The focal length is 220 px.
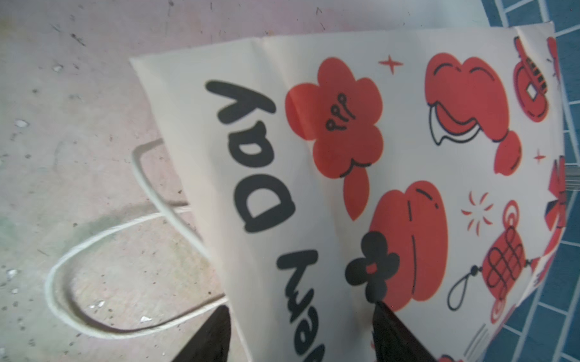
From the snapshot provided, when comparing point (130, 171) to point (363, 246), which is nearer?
point (363, 246)

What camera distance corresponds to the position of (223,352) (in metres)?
0.083

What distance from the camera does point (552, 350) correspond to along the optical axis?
332 millimetres

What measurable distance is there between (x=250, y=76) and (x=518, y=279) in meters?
0.203

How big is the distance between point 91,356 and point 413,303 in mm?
210

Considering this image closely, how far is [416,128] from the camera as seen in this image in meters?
0.109

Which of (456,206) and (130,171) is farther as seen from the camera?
(130,171)

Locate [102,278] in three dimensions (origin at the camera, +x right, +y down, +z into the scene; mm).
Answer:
(-126, 62, 148)

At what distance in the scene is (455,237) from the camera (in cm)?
11.3

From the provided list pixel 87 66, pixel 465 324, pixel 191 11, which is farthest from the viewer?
pixel 191 11

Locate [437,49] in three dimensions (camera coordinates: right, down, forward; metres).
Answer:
(0.081, -0.067, 0.118)

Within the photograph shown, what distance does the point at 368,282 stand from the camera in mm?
93

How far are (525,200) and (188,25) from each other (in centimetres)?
26.0

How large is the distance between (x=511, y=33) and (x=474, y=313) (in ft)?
0.565

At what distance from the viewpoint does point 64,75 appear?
0.450 ft

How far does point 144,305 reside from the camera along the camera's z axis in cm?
15.8

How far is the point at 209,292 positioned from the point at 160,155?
10.7 centimetres

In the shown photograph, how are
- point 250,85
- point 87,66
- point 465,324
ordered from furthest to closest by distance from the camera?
point 87,66 > point 465,324 > point 250,85

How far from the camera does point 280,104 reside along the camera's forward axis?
0.272 feet

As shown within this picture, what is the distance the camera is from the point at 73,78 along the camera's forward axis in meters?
0.139

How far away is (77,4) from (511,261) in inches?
12.08

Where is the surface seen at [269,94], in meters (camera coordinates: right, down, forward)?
(-0.007, -0.030, 0.081)

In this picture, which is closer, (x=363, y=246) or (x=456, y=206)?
(x=363, y=246)
